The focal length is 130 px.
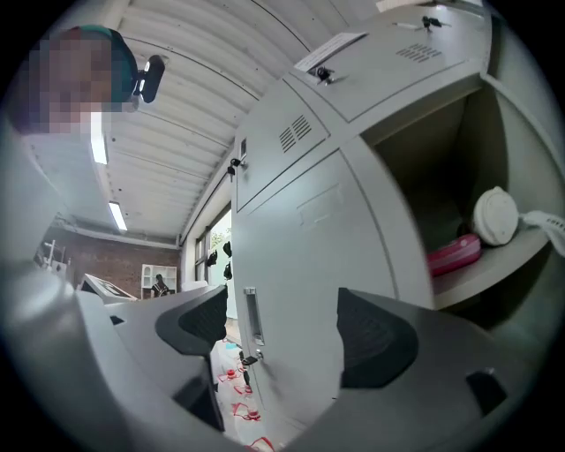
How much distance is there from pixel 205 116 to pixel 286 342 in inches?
76.19

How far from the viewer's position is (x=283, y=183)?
224 mm

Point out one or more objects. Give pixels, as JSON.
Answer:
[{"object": "shelf", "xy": [494, 270]}]

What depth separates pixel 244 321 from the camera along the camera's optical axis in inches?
9.05

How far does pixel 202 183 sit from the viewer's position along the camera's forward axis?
2.099 meters

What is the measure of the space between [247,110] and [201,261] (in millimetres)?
3245

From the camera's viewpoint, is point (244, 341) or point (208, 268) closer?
point (244, 341)

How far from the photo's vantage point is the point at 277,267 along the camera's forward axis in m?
0.196

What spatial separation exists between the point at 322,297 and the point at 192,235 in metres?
3.943

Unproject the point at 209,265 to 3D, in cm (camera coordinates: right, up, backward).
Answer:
(-150.4, -88.5, -249.1)

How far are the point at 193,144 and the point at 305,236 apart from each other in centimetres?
203.5

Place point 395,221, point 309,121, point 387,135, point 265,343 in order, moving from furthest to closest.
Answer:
1. point 309,121
2. point 265,343
3. point 387,135
4. point 395,221

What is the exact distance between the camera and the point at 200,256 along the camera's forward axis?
3.136 metres

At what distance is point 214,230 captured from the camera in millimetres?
2665

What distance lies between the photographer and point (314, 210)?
17.0cm

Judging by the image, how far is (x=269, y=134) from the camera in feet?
0.968

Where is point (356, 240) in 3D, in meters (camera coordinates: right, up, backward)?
(0.076, -0.019, -0.127)

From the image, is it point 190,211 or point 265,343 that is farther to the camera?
point 190,211
